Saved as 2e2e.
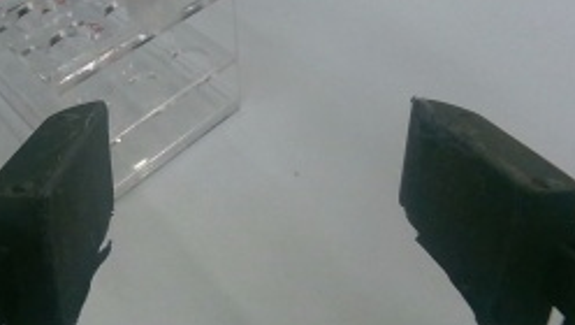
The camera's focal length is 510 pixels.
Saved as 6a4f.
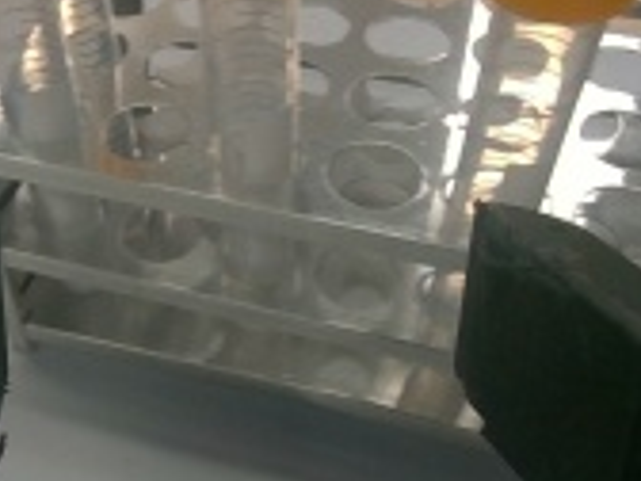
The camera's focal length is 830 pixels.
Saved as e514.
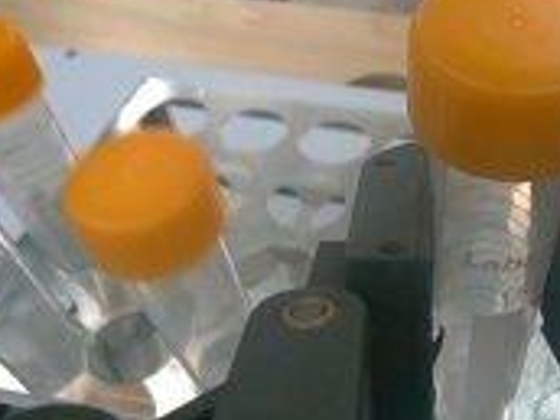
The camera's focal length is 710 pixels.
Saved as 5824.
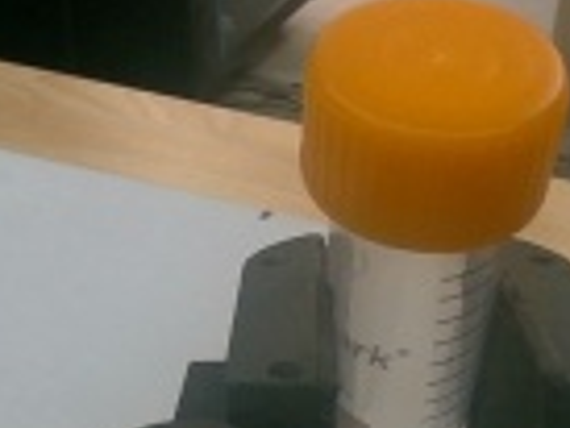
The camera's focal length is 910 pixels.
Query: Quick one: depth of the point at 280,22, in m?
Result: Roughly 1.945 m.
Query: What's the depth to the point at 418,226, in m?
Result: Roughly 0.063 m.
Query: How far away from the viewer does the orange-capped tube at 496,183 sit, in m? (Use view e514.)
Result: Roughly 0.064 m.
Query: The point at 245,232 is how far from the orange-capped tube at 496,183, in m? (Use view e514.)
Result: Roughly 0.113 m.
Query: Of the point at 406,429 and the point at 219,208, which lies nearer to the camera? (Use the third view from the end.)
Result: The point at 219,208.
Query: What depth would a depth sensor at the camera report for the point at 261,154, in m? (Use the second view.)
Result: Roughly 0.155 m.
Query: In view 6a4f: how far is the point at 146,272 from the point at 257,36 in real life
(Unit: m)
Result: Roughly 0.067 m.
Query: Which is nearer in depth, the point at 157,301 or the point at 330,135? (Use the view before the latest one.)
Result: The point at 157,301.
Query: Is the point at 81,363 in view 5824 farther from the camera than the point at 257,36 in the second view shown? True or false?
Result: True.
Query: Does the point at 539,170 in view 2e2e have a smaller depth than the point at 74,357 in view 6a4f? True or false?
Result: True.
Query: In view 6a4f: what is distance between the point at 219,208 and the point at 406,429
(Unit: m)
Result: Roughly 0.080 m.
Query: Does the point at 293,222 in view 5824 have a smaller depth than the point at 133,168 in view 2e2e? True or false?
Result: False.
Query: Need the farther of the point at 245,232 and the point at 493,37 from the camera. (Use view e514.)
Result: The point at 245,232.
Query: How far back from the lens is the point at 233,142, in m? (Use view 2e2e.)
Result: Roughly 0.232 m.
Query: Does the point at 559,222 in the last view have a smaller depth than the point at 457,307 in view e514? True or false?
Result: False.
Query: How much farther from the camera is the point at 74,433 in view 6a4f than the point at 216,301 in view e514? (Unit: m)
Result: 0.081 m.
